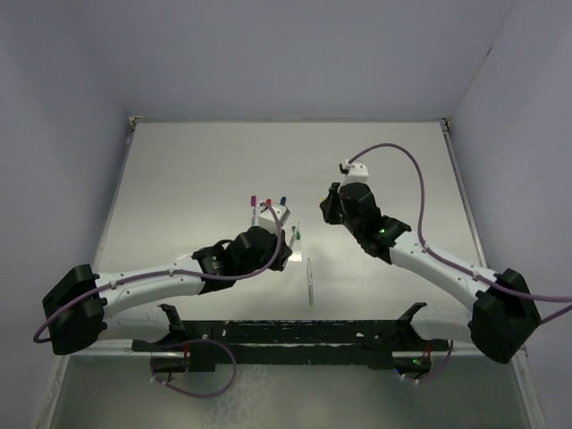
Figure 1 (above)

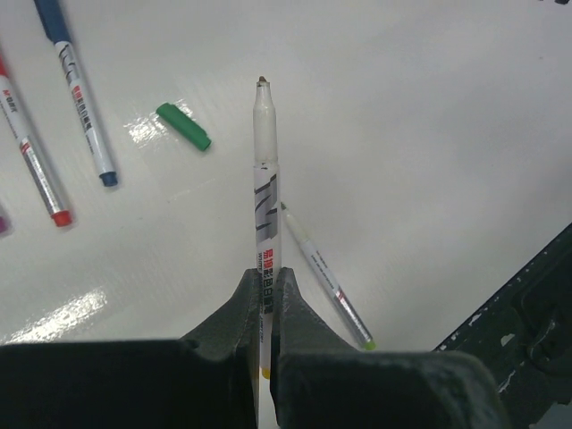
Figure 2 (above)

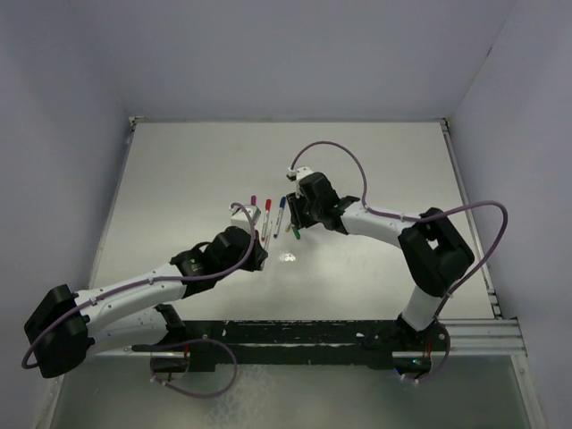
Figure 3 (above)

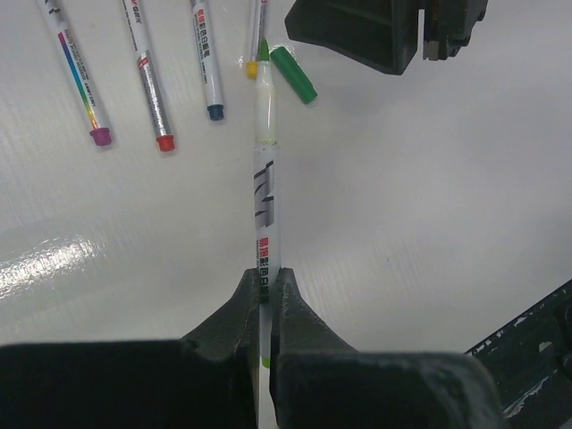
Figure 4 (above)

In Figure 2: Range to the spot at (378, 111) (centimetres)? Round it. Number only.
31
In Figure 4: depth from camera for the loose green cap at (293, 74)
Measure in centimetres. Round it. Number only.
24
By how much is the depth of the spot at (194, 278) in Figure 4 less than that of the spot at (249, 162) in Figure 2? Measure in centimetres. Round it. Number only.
5
